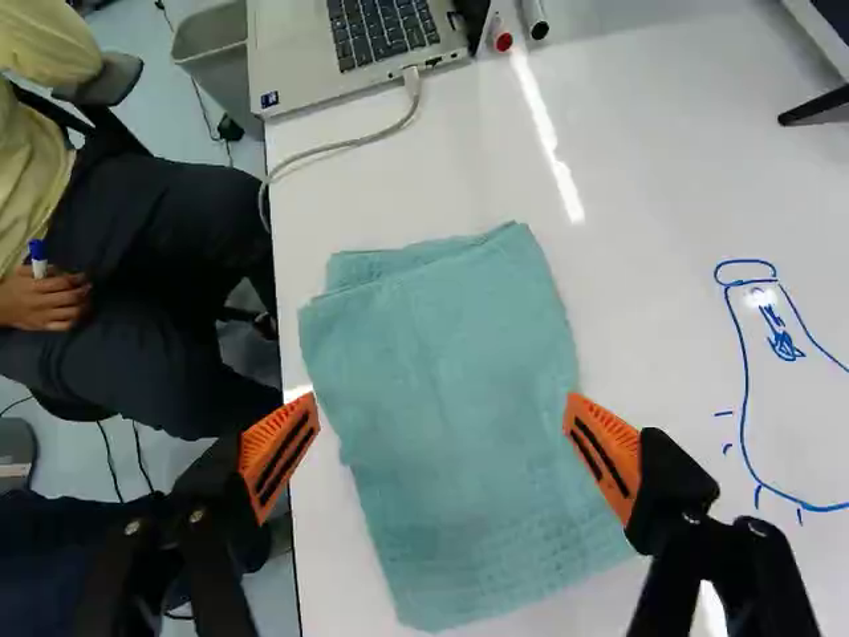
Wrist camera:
Operator: Locate the blue drawing first; is the green towel at (457, 412) on its left or right side in the image?
[A] left
[B] right
Robot: A
Operator: In terms of width, is the green towel at (457, 412) larger than 300 mm?
[A] No
[B] Yes
Robot: A
